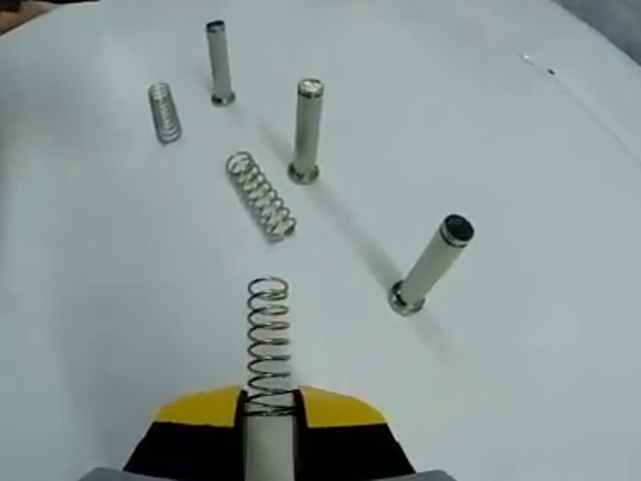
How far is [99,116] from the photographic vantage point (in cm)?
21.5

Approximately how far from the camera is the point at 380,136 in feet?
0.736

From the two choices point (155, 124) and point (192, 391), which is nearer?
point (192, 391)

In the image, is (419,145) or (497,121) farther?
(497,121)

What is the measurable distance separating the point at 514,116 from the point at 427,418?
255 millimetres

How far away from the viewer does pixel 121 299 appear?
146mm

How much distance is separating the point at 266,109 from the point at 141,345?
168 mm

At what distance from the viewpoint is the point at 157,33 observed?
11.53 inches

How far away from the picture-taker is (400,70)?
0.917 feet

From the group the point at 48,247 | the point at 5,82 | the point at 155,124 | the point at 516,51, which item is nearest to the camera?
the point at 48,247

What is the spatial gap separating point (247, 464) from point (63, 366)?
0.092 metres

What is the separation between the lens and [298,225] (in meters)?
0.180

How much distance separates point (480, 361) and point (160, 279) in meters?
0.154

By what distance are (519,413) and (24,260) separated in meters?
0.265

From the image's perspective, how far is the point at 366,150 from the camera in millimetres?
216

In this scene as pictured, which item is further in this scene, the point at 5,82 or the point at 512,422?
the point at 5,82

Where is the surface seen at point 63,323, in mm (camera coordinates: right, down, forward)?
(-118, 41, 134)

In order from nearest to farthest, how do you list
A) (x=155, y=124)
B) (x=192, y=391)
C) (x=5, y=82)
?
(x=192, y=391) → (x=155, y=124) → (x=5, y=82)

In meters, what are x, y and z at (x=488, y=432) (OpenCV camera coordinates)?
(0.078, 0.083, 0.131)

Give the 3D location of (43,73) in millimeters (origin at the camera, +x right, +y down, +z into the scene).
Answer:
(-266, -170, 250)

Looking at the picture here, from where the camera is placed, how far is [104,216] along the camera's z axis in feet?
0.555

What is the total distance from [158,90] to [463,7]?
470mm

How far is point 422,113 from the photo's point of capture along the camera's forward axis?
247 mm
